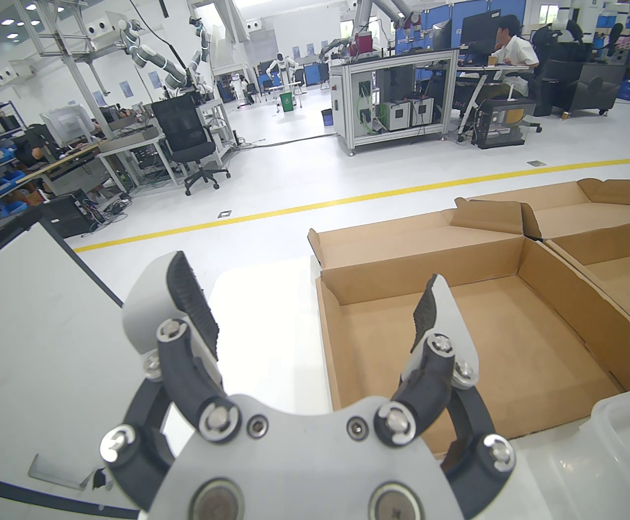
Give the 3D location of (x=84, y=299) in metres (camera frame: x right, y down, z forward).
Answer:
(-0.452, 0.073, 0.455)

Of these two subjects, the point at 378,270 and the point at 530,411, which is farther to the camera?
the point at 378,270

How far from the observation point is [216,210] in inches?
94.27

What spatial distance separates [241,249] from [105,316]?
4.321 ft

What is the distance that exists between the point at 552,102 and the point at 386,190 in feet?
10.272

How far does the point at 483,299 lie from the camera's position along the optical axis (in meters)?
0.337

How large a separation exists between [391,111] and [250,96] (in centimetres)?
478.7

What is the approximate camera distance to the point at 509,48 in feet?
7.131

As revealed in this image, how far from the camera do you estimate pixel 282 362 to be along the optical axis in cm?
32.6

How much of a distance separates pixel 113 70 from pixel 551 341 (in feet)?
19.455

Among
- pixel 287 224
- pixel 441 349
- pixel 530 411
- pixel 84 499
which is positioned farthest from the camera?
pixel 287 224

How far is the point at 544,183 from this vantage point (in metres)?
1.786

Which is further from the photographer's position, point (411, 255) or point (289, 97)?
point (289, 97)

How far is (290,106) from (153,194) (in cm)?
405.2

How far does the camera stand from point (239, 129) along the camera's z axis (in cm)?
468.2

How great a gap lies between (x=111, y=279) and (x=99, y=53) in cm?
381.5

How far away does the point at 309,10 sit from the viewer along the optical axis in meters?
4.750

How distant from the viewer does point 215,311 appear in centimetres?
41.7

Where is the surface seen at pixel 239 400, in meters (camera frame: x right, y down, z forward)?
(-0.019, 0.039, 0.065)

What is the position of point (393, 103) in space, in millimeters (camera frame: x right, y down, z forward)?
(1014, -1853, 2653)

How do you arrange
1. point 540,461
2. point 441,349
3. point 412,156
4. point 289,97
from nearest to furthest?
1. point 441,349
2. point 540,461
3. point 412,156
4. point 289,97

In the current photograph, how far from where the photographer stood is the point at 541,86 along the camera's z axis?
272.4 centimetres

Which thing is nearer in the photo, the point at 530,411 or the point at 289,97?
the point at 530,411
